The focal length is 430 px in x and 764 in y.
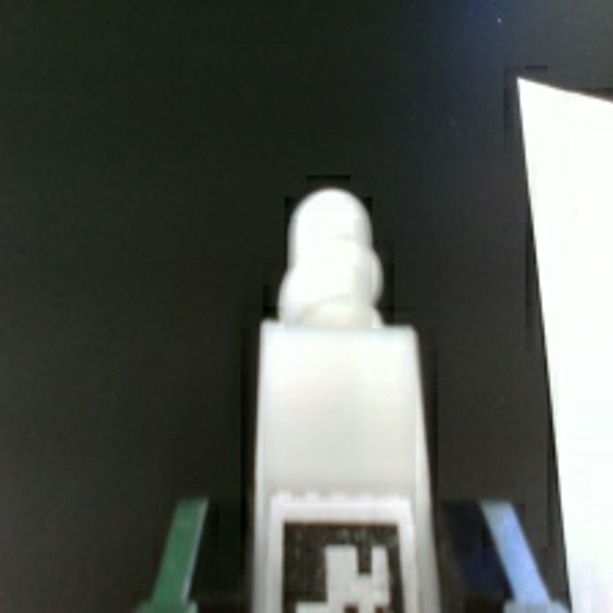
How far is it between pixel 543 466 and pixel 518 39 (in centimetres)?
10.5

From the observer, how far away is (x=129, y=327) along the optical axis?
0.393 ft

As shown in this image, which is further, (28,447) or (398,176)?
(398,176)

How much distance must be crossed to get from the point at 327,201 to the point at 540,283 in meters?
0.076

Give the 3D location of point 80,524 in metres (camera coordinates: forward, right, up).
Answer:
(0.101, -0.054, -0.029)

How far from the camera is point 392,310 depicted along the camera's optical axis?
4.94 inches

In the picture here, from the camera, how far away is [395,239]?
0.135m

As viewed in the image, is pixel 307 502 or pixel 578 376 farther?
pixel 578 376

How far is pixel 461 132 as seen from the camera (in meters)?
0.152

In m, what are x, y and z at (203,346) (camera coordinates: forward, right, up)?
(0.119, -0.029, -0.007)

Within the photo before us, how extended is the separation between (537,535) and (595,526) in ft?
0.049

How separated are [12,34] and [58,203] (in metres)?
0.057

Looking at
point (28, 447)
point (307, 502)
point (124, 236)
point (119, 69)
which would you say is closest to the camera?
point (307, 502)

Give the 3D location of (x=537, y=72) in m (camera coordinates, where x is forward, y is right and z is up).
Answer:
(0.166, 0.087, 0.049)

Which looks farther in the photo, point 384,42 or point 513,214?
point 384,42

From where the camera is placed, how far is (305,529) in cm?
6.6

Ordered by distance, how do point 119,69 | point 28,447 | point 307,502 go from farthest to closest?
point 119,69 → point 28,447 → point 307,502

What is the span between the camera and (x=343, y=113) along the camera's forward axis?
153 millimetres

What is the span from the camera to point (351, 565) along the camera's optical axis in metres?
0.064

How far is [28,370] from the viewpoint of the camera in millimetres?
114

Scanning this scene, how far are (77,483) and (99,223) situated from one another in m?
0.047

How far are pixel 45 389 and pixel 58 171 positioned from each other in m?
0.046

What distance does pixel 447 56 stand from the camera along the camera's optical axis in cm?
16.7
